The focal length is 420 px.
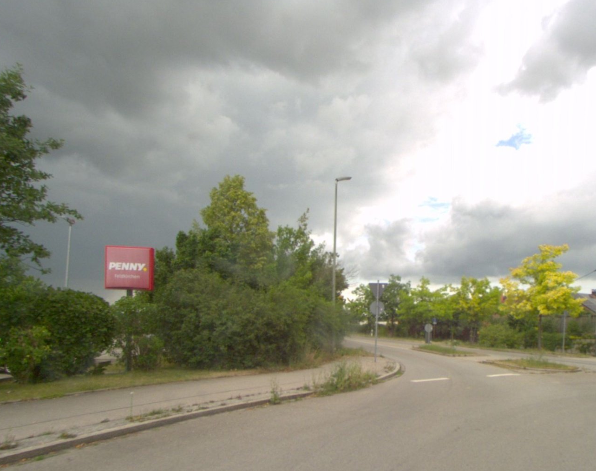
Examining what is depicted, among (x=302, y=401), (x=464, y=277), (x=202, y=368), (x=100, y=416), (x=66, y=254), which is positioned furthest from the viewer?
(x=464, y=277)

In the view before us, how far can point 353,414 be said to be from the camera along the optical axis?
24.6 feet

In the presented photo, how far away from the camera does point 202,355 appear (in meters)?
12.6

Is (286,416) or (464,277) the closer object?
(286,416)

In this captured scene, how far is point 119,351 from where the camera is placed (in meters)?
14.3

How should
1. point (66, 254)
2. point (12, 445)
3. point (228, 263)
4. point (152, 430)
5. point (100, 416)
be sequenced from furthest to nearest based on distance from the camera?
1. point (66, 254)
2. point (228, 263)
3. point (100, 416)
4. point (152, 430)
5. point (12, 445)

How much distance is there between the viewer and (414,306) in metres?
42.8

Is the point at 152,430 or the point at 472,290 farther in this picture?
the point at 472,290

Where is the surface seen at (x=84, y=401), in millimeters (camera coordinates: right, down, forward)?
(-4070, 3239, 8623)

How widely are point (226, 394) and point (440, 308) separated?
3725 centimetres

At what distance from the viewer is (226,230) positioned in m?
22.4

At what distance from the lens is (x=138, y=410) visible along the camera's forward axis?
305 inches

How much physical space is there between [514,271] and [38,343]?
2825cm

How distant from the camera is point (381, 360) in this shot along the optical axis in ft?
61.8

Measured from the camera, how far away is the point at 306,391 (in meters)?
9.34

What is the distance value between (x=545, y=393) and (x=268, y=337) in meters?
8.10

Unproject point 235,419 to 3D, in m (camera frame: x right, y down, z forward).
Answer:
(-1.12, 3.29, 7.45)

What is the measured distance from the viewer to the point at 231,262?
62.2 ft

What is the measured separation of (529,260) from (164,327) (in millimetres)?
24110

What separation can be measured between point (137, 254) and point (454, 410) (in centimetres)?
1272

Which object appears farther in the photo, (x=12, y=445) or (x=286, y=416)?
(x=286, y=416)

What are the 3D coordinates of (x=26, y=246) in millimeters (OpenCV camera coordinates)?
(-5877, 371, 10859)

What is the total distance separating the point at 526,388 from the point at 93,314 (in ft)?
39.4
